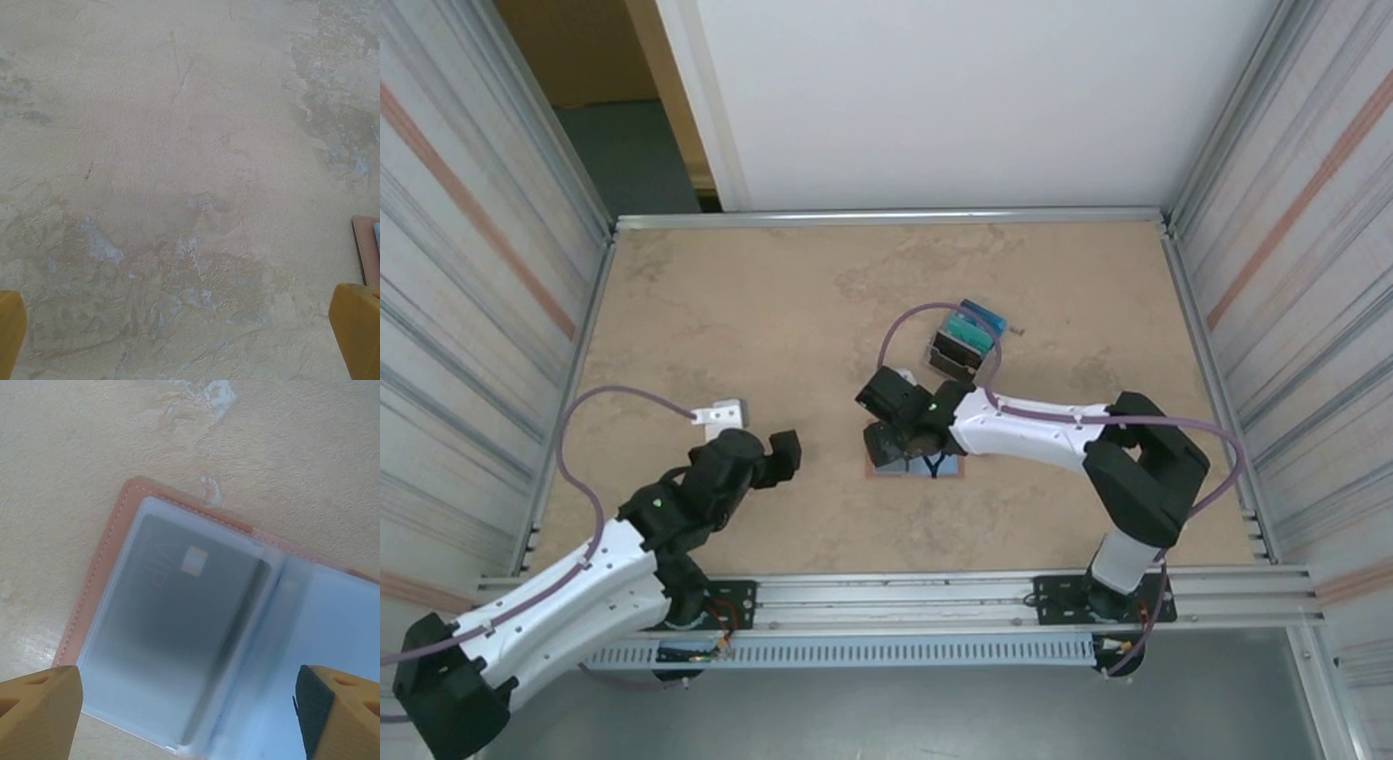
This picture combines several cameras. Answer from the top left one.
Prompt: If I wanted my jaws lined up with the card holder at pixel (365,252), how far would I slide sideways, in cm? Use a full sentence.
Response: In the left-right direction, the card holder at pixel (365,252) is displaced from the claw by 14.0 cm to the right.

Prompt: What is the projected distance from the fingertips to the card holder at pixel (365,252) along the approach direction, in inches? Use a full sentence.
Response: Along the gripper's pointing direction, the card holder at pixel (365,252) lies ahead of the fingertips by 4.4 in.

